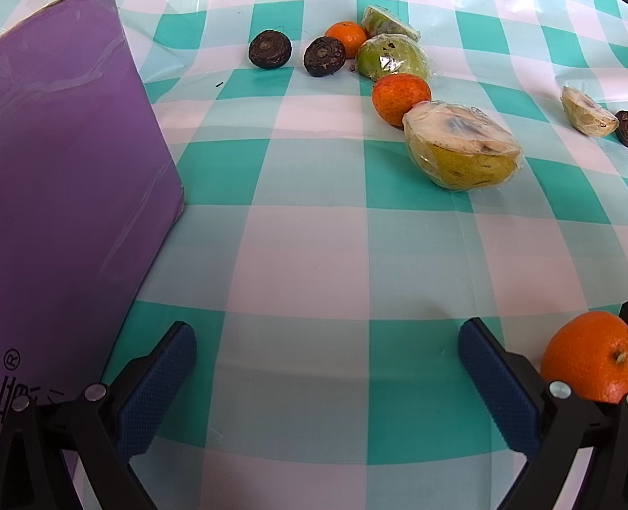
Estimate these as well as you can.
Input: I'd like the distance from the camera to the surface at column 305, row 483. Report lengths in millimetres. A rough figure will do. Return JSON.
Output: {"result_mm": 88}
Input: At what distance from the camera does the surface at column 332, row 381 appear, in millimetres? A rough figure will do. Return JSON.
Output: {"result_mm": 109}
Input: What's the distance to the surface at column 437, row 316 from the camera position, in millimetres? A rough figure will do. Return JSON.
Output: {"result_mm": 119}
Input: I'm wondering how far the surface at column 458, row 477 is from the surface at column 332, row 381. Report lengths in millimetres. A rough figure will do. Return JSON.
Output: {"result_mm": 61}
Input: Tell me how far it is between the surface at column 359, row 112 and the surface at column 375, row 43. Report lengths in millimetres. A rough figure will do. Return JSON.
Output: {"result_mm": 68}
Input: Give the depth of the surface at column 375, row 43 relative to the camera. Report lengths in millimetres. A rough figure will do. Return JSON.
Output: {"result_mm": 203}
